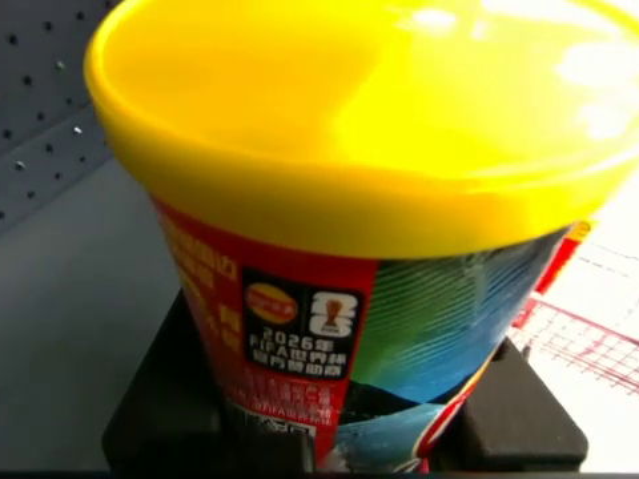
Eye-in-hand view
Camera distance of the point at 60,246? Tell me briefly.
Maybe 272 millimetres.

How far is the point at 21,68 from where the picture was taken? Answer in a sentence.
It's roughly 248 millimetres from the lens.

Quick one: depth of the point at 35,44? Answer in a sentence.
It's 251 millimetres away.

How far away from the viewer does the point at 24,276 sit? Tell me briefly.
251 millimetres from the camera.

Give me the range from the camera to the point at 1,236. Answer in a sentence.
The point at 1,236 sits about 268 millimetres away.

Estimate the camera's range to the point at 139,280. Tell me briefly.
261 millimetres from the camera.

